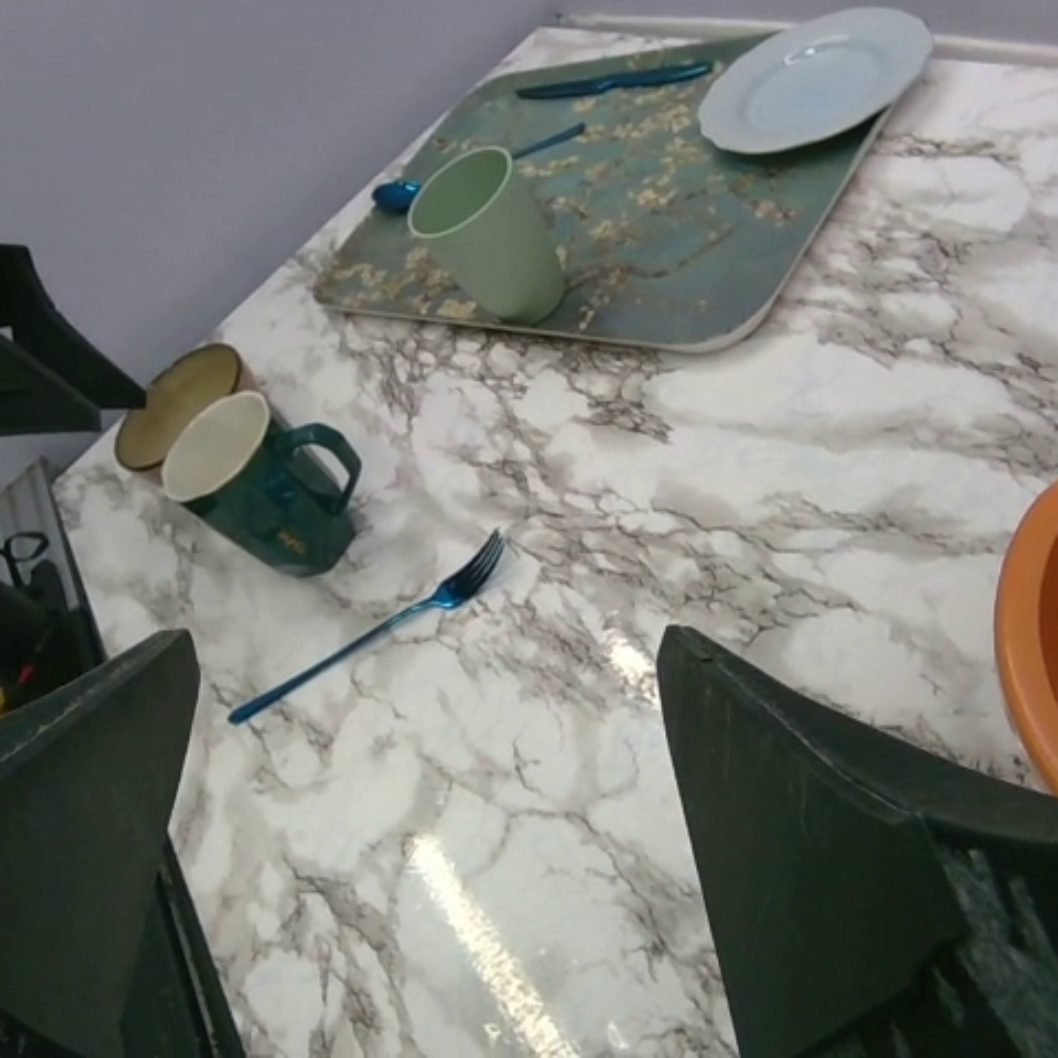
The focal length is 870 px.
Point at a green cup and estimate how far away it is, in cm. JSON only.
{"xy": [486, 210], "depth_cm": 52.9}
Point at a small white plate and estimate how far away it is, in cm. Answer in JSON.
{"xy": [834, 71], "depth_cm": 58.9}
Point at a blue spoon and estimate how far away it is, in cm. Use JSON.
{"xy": [389, 192], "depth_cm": 80.4}
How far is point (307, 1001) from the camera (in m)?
0.415
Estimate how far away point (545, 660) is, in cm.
45.7
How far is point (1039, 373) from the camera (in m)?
0.407
